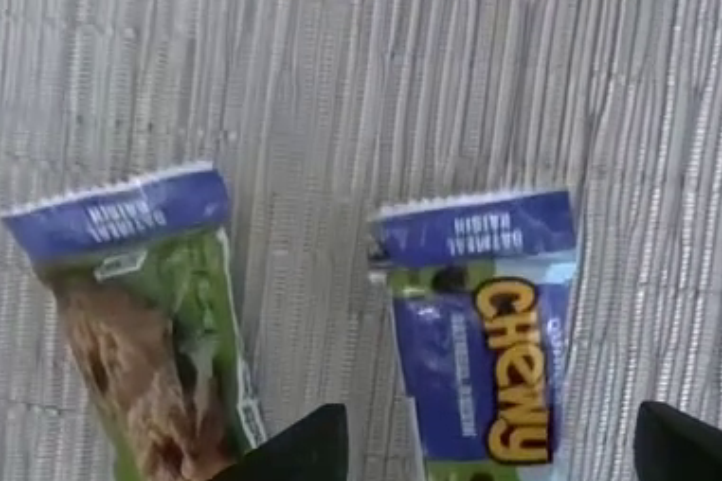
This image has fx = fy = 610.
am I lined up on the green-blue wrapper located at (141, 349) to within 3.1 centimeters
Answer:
No.
